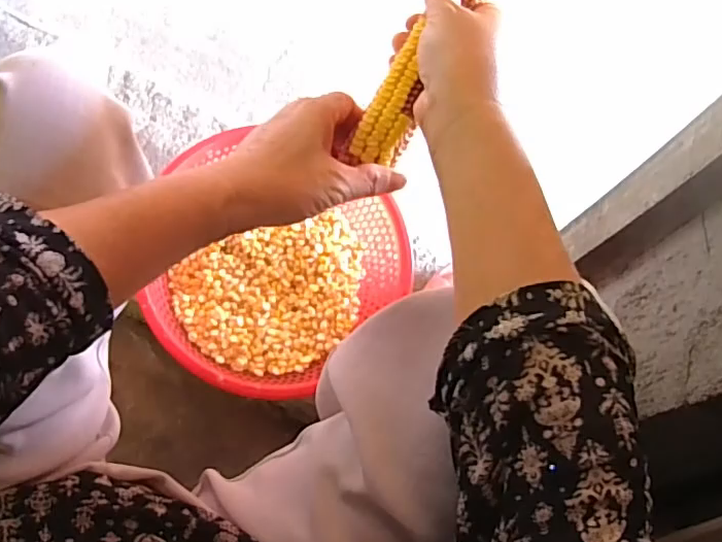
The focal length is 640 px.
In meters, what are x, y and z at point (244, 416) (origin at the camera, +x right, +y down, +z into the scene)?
(-0.145, 0.186, 0.784)

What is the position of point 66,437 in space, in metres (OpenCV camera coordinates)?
(-0.186, 0.108, 0.365)

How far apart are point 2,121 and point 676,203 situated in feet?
1.749

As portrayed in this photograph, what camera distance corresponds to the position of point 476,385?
28.6 centimetres

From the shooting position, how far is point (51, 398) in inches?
13.60

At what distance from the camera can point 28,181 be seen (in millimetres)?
298

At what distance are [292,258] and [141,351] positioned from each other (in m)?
0.229

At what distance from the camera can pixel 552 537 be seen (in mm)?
247

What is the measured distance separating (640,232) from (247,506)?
434 millimetres

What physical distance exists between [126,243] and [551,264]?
0.207m

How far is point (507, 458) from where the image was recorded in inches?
10.71

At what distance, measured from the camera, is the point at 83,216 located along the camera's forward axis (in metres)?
0.286

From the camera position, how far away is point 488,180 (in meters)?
0.306

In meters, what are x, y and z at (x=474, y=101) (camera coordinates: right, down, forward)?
(0.061, -0.087, 0.319)

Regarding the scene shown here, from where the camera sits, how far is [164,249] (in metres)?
0.316

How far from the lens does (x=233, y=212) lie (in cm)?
33.6
